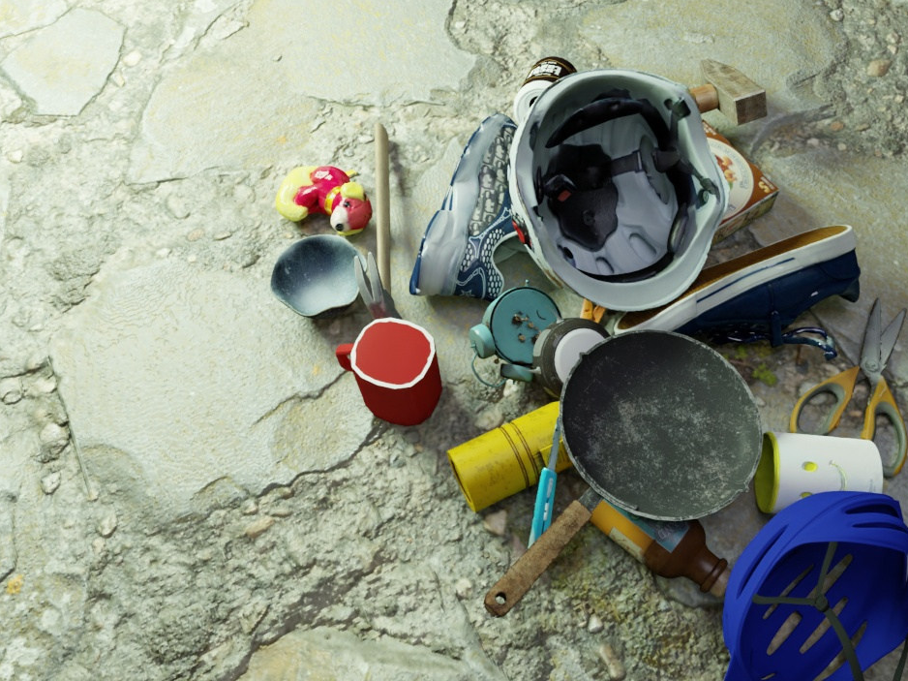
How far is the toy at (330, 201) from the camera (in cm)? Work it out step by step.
Edge pixels: (275, 204), (371, 204)
Physical span: about 11.9 cm
Apparent span = 371 - 275 = 96 px
Focal length: about 890 px
Distance from the camera = focal length * physical span / apparent span = 890 * 11.9 / 96 = 110.3 cm
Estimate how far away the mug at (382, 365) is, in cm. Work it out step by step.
Edge pixels: (368, 323), (428, 417)
Physical span: about 12.0 cm
Apparent span = sqrt((428 - 368)^2 + (417 - 323)^2) = 112 px
Distance from the camera = focal length * physical span / apparent span = 890 * 12.0 / 112 = 95.4 cm
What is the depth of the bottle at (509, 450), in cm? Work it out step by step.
Edge pixels: (450, 463), (559, 413)
Physical span: about 12.5 cm
Apparent span = sqrt((559 - 450)^2 + (463 - 413)^2) = 120 px
Distance from the camera = focal length * physical span / apparent span = 890 * 12.5 / 120 = 92.7 cm
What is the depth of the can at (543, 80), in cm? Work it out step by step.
Edge pixels: (512, 118), (569, 62)
Physical span: about 10.2 cm
Apparent span = sqrt((569 - 512)^2 + (118 - 62)^2) = 80 px
Distance from the camera = focal length * physical span / apparent span = 890 * 10.2 / 80 = 113.5 cm
